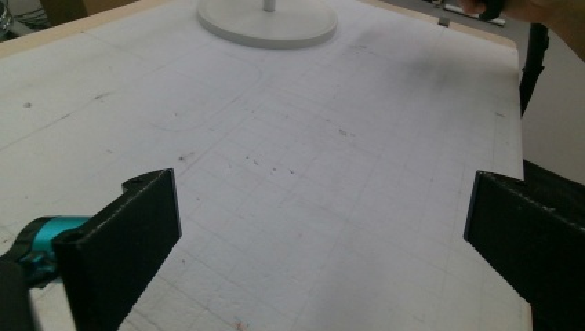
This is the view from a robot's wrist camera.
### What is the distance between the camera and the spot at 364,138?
29.2 cm or so.

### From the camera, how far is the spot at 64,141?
The depth is 23.9 cm.

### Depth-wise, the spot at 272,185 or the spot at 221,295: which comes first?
I'd say the spot at 221,295.

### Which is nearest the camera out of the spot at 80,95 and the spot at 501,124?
Closer: the spot at 80,95

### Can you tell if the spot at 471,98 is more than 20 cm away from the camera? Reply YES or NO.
YES

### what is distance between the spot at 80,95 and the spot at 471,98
I'd say 43.9 cm.

